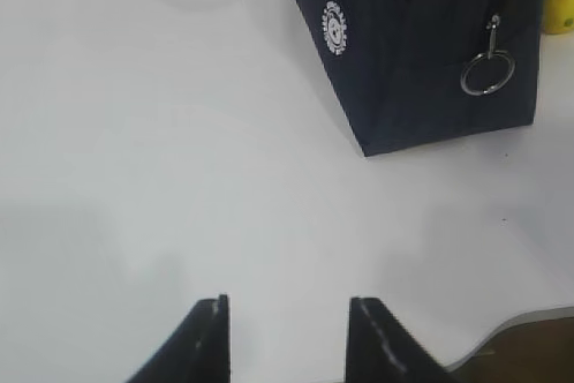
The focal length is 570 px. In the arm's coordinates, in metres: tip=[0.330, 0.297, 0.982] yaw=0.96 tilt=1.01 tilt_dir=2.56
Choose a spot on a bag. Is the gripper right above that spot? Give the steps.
Bag: at (422, 19)
Spot straight below the gripper: below the picture
Gap right in the picture ≈ 0.068 m
Gap up in the picture ≈ 0.200 m
Picture right, in the arm's axes = (cos(yaw), sin(yaw)) = (cos(0.96), sin(0.96)) = (0.574, 0.819)
Picture up, in the arm's axes = (-sin(yaw), cos(yaw)) = (-0.819, 0.574)
Move = gap right × picture right + gap up × picture up = 0.068 × (0.574, 0.819) + 0.200 × (-0.819, 0.574) = (-0.125, 0.170) m
Goal = tip + move = (0.330, 0.297) + (-0.125, 0.170) = (0.205, 0.467) m
Distance to move = √((-0.125)² + 0.170²) = 0.211 m
Lined up (within 0.02 m)? 0.211 ≥ 0.02, so no
